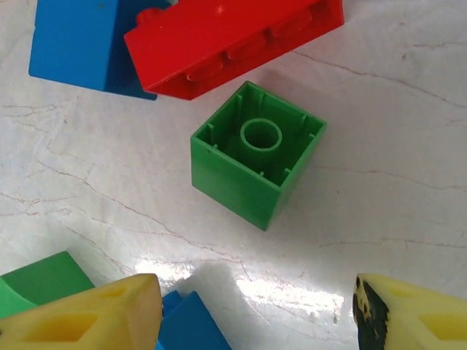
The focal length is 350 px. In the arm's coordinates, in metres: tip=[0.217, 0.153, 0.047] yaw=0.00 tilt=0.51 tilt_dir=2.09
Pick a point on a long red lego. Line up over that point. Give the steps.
Long red lego: pixel (276, 0)
Going straight down, the gripper lands at: (283, 252)
Gap right in the image ~ 0.006 m, ignoring height (the point only appears left of the landing spot because of the viewpoint)
Gap up in the image ~ 0.078 m
Image right, in the arm's axes = (cos(yaw), sin(yaw)) = (cos(0.00), sin(0.00)) = (1.000, 0.000)
Image up, in the arm's axes = (-sin(yaw), cos(yaw)) = (0.000, 1.000)
Move = gap right * image right + gap up * image up = 0.006 * (1.000, 0.000) + 0.078 * (0.000, 1.000) = (0.006, 0.078) m
Goal = tip + move = (0.217, 0.153) + (0.006, 0.078) = (0.223, 0.231) m
Length of the move = sqrt(0.006**2 + 0.078**2) = 0.078 m
Lined up already (within 0.02 m)? 0.078 >= 0.02, so no
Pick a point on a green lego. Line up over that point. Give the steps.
Green lego: pixel (252, 150)
Going straight down, the gripper lands at: (283, 252)
Gap right in the image ~ -0.004 m
Gap up in the image ~ 0.038 m
Image right, in the arm's axes = (cos(yaw), sin(yaw)) = (cos(0.00), sin(0.00)) = (1.000, 0.000)
Image up, in the arm's axes = (-sin(yaw), cos(yaw)) = (0.000, 1.000)
Move = gap right * image right + gap up * image up = -0.004 * (1.000, 0.000) + 0.038 * (0.000, 1.000) = (-0.004, 0.038) m
Goal = tip + move = (0.217, 0.153) + (-0.004, 0.038) = (0.213, 0.191) m
Length of the move = sqrt((-0.004)**2 + 0.038**2) = 0.038 m
Lined up already (within 0.02 m)? 0.038 >= 0.02, so no
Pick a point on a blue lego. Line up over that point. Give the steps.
Blue lego: pixel (90, 3)
Going straight down, the gripper lands at: (283, 252)
Gap right in the image ~ -0.053 m
Gap up in the image ~ 0.085 m
Image right, in the arm's axes = (cos(yaw), sin(yaw)) = (cos(0.00), sin(0.00)) = (1.000, 0.000)
Image up, in the arm's axes = (-sin(yaw), cos(yaw)) = (0.000, 1.000)
Move = gap right * image right + gap up * image up = -0.053 * (1.000, 0.000) + 0.085 * (0.000, 1.000) = (-0.053, 0.085) m
Goal = tip + move = (0.217, 0.153) + (-0.053, 0.085) = (0.164, 0.238) m
Length of the move = sqrt((-0.053)**2 + 0.085**2) = 0.100 m
Lined up already (within 0.02 m)? 0.100 >= 0.02, so no
